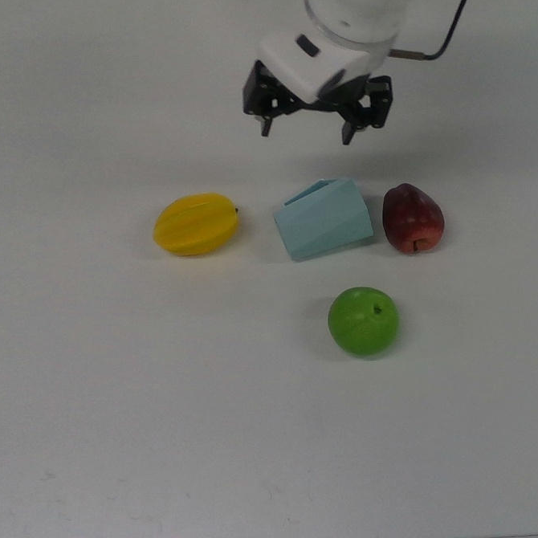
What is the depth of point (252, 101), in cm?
72.2
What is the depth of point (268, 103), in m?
0.747
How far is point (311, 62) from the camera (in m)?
0.595
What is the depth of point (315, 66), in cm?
59.5
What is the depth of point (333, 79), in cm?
61.5
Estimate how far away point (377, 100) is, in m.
0.737
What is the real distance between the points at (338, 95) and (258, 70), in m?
0.086
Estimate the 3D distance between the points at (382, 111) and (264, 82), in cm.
13.0
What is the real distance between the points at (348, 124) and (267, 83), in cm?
12.7
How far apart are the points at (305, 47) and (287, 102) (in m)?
0.132
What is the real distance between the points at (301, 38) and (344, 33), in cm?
3.8
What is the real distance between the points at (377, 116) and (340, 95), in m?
0.088
